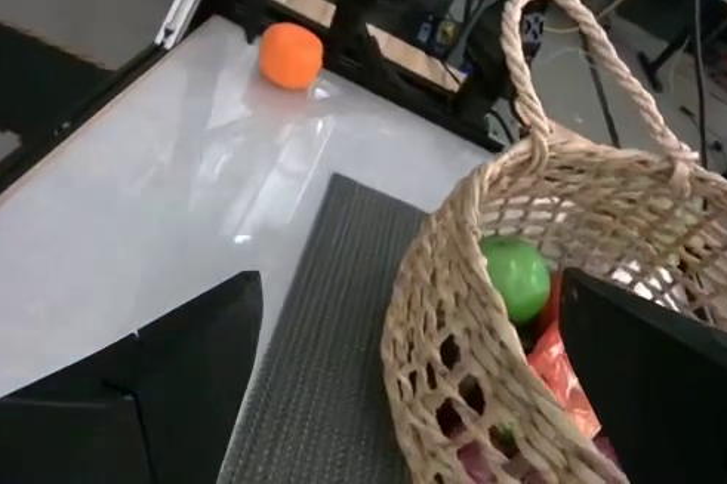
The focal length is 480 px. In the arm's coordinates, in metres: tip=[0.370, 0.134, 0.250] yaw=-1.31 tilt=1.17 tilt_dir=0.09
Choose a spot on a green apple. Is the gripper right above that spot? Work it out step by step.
Green apple: pixel (514, 276)
Going straight down, the gripper lands: below the image
Error right in the image ≈ 0.183 m
Error up in the image ≈ 0.180 m
Image right, in the arm's axes = (cos(yaw), sin(yaw)) = (cos(-1.31), sin(-1.31)) = (0.258, -0.966)
Image up, in the arm's axes = (-sin(yaw), cos(yaw)) = (0.966, 0.258)
Move = error right × image right + error up × image up = 0.183 × (0.258, -0.966) + 0.180 × (0.966, 0.258) = (0.221, -0.130) m
Goal = tip + move = (0.370, 0.134) + (0.221, -0.130) = (0.591, 0.004) m
Length of the move = √(0.221² + (-0.130)²) = 0.256 m
Lined up (within 0.02 m)? 0.256 ≥ 0.02, so no
